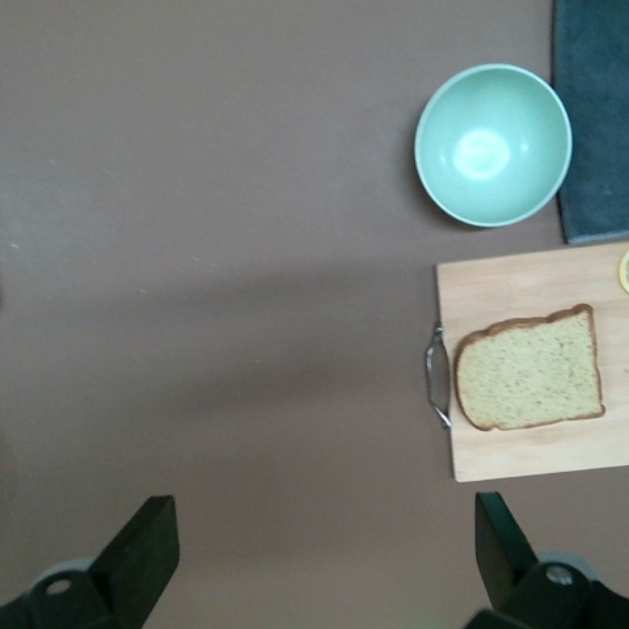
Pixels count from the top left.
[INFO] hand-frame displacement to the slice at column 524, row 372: 0.180 metres to the right, then 0.038 metres down, then 0.346 metres forward
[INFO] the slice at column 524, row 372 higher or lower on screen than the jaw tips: higher
